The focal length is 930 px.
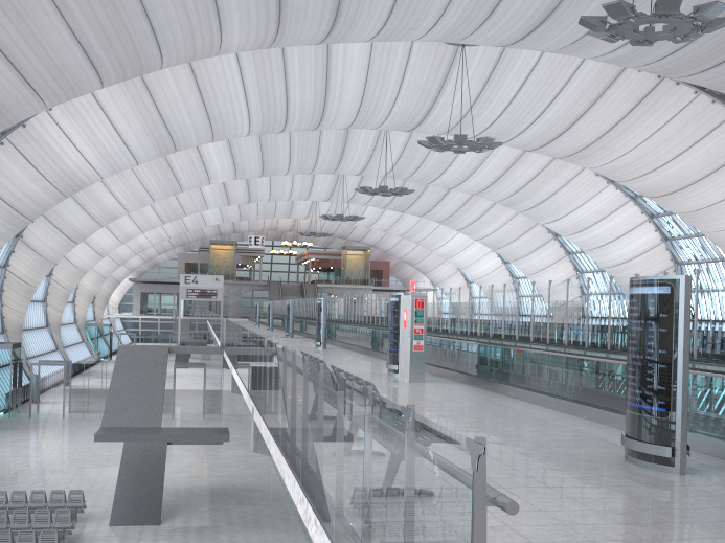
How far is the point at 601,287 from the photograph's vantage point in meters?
16.6

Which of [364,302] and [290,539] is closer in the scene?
[290,539]

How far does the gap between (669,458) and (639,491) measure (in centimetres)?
108

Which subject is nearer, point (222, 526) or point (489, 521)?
point (489, 521)

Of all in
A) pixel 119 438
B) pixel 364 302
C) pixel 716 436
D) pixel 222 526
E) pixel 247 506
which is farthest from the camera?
pixel 364 302

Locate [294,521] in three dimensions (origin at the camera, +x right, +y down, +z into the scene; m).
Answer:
(-2.06, 7.57, 27.90)

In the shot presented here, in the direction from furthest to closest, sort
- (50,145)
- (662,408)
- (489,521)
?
1. (50,145)
2. (662,408)
3. (489,521)

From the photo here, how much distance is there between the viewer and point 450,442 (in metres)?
3.15

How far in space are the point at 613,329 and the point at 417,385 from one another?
4247mm

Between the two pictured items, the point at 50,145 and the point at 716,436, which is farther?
the point at 50,145

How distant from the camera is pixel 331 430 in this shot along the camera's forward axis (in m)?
5.97

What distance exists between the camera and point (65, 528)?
994 inches

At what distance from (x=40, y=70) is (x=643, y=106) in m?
31.0

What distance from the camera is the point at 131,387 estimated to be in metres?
29.1

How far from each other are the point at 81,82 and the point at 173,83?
13155 mm

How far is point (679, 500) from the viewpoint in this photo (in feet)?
24.1

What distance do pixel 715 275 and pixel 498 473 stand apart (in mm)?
6096

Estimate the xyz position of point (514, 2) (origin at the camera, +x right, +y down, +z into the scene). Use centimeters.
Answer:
(518, -915, 3184)

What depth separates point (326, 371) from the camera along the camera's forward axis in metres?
6.26

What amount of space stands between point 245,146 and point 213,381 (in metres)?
18.3

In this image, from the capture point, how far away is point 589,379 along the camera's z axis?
13.3m

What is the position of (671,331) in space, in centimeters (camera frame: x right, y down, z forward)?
(293, 57, 871)

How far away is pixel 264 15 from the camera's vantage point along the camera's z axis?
30.8 metres
